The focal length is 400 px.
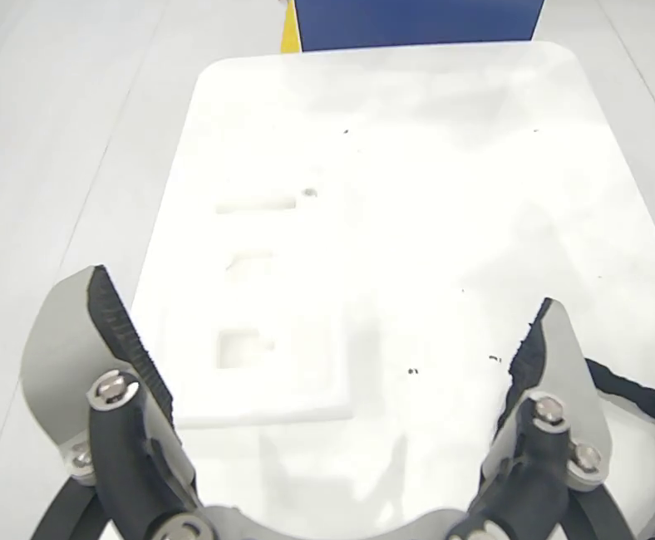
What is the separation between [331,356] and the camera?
0.36m

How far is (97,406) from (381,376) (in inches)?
12.99

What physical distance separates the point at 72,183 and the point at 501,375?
61.44 inches

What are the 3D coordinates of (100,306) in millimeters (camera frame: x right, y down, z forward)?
(-57, 9, 99)

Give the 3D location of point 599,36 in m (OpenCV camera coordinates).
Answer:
(1.122, -0.964, 1.583)

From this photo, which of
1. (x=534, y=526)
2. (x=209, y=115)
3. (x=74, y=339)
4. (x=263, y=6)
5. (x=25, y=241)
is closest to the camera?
(x=534, y=526)

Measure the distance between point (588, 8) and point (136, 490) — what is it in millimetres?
2323

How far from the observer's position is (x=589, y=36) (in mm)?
1590

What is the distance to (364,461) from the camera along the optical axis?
347 millimetres

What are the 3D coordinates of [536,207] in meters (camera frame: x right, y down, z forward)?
(0.250, -0.075, 0.470)

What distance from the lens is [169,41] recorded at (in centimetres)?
180.5

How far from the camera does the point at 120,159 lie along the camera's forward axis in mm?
1459

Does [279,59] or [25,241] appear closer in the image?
[279,59]

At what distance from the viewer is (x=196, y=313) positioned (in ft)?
1.33

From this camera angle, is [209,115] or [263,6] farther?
[263,6]

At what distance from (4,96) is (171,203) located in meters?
1.91

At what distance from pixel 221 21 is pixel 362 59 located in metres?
1.54

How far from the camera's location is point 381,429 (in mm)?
361

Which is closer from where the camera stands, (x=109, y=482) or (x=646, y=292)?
(x=109, y=482)

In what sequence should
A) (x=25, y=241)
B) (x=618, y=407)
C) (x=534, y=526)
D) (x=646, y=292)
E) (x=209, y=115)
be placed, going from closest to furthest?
1. (x=534, y=526)
2. (x=618, y=407)
3. (x=646, y=292)
4. (x=209, y=115)
5. (x=25, y=241)

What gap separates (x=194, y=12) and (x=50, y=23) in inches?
31.60

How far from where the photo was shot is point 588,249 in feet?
1.42

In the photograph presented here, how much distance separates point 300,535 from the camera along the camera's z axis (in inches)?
12.64
